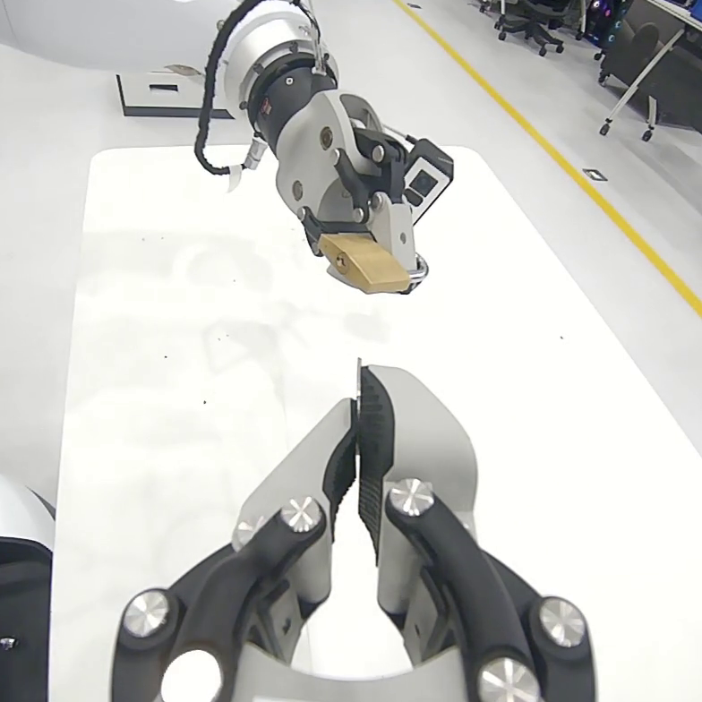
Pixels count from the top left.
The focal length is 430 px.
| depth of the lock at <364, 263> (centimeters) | 23 |
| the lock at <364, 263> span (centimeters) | 5 |
